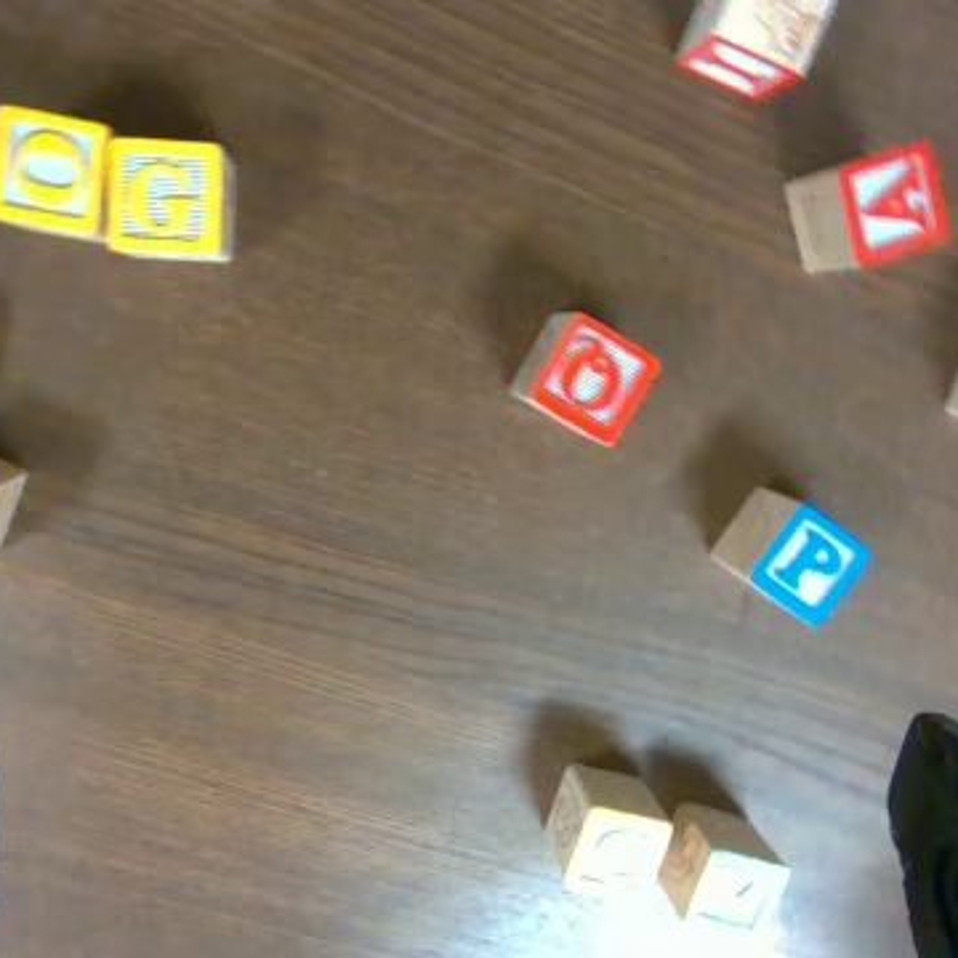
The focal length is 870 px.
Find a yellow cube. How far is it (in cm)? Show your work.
Pixel: (174, 174)
Endpoints: (110, 199), (230, 199)
Size in the image = 230 - 110 = 120 px
Actual size ~ 3.3 cm
Depth = focal length * actual size / size in the image = 870 * 3.3 / 120 = 23.9 cm
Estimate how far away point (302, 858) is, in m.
0.31
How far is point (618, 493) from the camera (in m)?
0.30
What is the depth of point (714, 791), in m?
0.32
